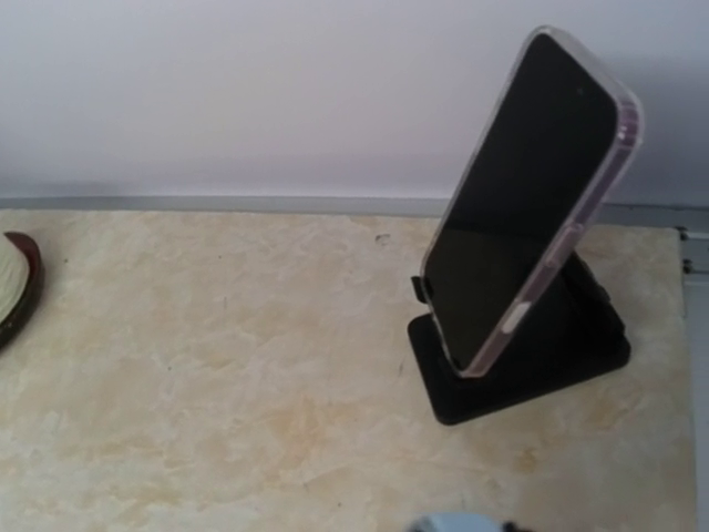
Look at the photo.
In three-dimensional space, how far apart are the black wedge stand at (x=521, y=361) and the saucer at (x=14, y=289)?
39.0 cm.
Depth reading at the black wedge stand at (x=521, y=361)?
30.2 cm.
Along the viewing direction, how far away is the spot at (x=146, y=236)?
46.0 cm.
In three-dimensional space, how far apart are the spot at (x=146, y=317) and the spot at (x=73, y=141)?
20.4 cm.
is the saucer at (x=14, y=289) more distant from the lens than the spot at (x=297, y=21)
Yes.
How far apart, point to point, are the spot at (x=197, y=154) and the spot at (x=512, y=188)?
31.0 cm.
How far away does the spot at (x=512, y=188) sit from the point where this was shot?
22.3 cm.
